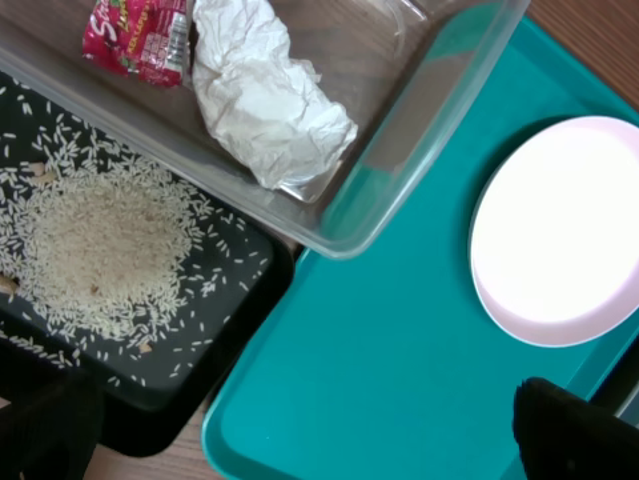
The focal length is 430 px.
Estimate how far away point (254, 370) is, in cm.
34.1
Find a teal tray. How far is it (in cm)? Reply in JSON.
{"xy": [366, 394], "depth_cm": 36.5}
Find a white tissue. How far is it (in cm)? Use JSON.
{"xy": [286, 131], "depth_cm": 25.8}
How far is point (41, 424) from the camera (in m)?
0.07
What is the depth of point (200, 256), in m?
0.31
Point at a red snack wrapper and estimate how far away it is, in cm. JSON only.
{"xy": [136, 34], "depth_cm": 25.8}
